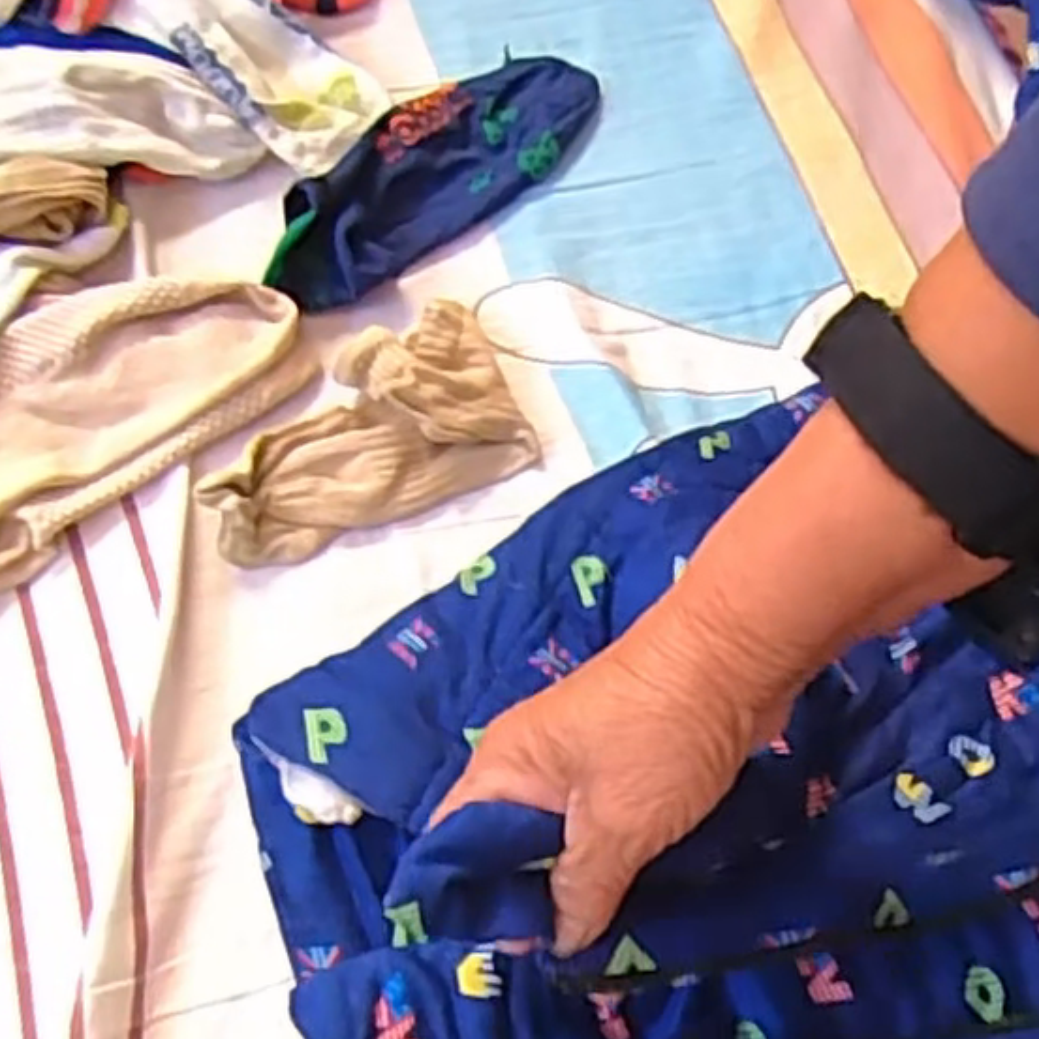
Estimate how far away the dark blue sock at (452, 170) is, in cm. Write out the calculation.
Edges: (264, 282), (594, 77)
Physical size ≈ 17.2 cm
Size in pixels = sqrt((594 - 264)^2 + (282 - 77)^2) = 388 px
Focal length ≈ 1200 px
Distance = focal length * physical size / size in pixels = 1200 * 17.2 / 388 = 53.2 cm
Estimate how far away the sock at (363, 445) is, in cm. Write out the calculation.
Edges: (198, 503), (505, 372)
Physical size ≈ 13.2 cm
Size in pixels = sqrt((505 - 198)^2 + (503 - 372)^2) = 334 px
Distance = focal length * physical size / size in pixels = 1200 * 13.2 / 334 = 47.4 cm
